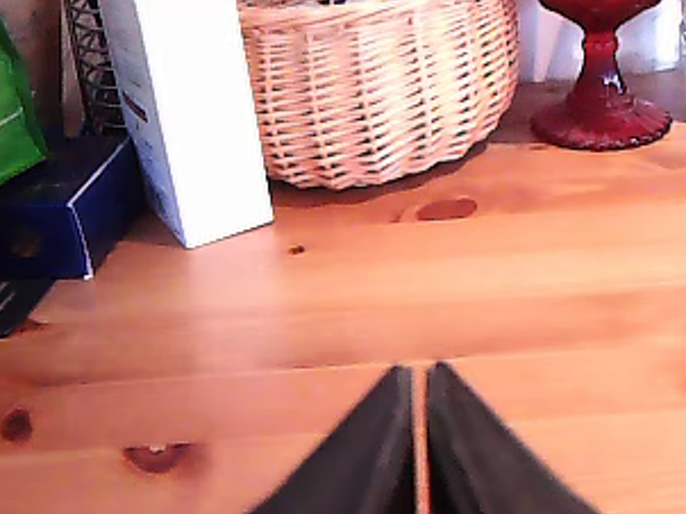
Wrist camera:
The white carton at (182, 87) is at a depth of 0.52 m.
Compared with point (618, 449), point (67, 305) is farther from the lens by 0.15 m.
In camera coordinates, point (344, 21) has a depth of 0.54 m.
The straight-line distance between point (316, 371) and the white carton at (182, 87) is 0.16 m.
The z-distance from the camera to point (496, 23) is 0.59 m.
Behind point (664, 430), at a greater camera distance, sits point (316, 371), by 0.07 m.
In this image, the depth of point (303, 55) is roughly 0.55 m.
